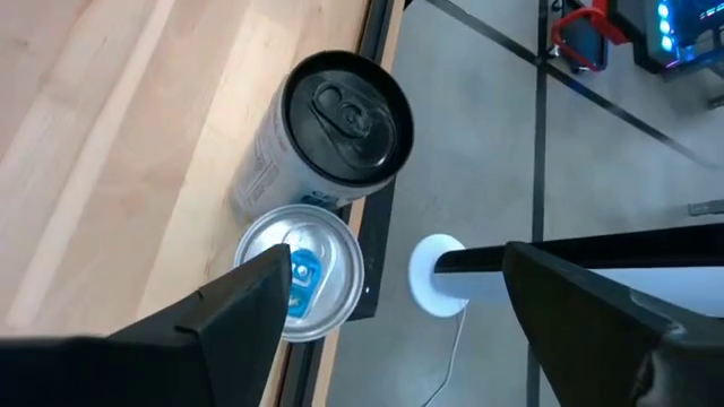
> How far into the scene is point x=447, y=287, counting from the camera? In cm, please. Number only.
117.1
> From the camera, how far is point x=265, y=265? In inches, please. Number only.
3.6
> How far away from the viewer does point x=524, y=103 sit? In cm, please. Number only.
169.0
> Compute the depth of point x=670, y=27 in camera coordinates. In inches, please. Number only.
86.4
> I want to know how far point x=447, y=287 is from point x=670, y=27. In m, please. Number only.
2.303
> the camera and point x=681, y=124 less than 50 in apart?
No.
